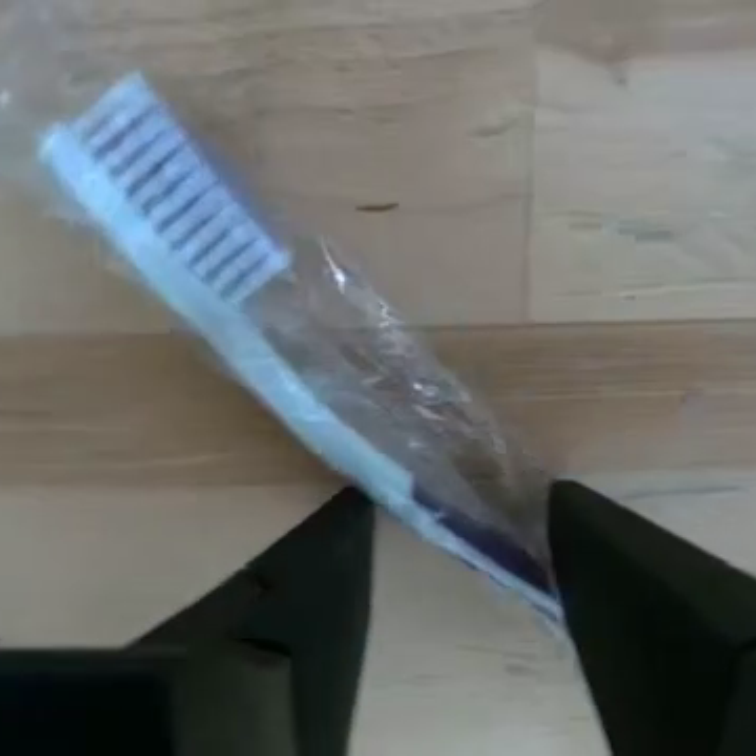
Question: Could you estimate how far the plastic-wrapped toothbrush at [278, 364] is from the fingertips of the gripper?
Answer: ~38 millimetres

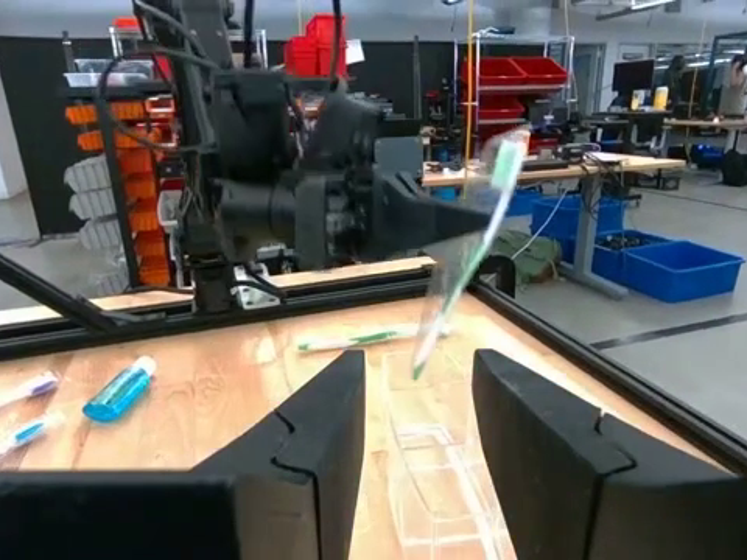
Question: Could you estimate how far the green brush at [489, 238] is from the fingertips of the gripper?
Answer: ~246 millimetres

